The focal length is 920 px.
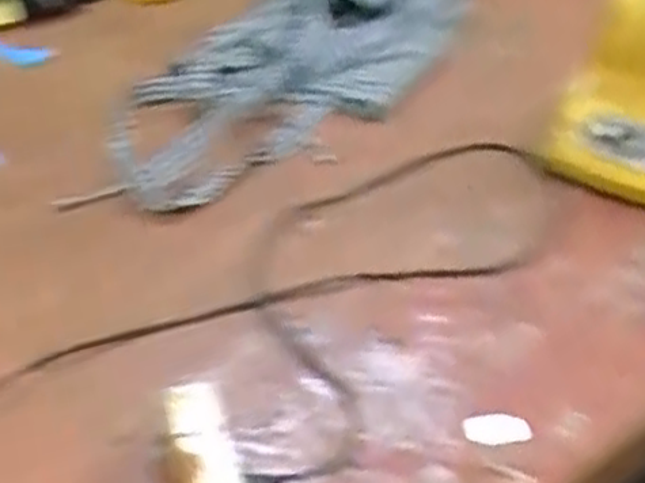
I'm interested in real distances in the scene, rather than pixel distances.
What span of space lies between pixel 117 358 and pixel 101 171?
255mm

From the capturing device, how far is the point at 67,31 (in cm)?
114.1

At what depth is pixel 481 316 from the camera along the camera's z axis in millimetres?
895

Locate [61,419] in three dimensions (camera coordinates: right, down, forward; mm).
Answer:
(-213, 146, 750)

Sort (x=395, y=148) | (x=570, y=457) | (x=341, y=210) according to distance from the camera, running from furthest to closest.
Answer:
(x=395, y=148) > (x=341, y=210) > (x=570, y=457)

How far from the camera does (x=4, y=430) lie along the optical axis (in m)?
0.73

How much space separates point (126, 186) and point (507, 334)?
16.17 inches

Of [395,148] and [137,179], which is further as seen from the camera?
[395,148]

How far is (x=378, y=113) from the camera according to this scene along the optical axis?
3.626 feet

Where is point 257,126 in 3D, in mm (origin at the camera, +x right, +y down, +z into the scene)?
(-73, -129, 1023)

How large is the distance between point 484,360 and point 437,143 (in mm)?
340

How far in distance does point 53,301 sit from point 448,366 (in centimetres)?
42.1

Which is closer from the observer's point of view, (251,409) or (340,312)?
(251,409)

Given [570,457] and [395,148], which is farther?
[395,148]

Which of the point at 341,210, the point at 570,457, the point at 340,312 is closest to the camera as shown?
the point at 570,457

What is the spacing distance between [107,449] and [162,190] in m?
0.29

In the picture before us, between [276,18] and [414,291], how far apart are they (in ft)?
1.50

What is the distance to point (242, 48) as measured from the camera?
3.814 ft

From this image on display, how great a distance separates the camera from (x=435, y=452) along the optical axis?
772mm

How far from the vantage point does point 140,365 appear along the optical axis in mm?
783

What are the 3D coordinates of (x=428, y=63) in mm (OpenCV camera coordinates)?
(134, -225, 1152)

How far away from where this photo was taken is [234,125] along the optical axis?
99.2 centimetres

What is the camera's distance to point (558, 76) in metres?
1.15
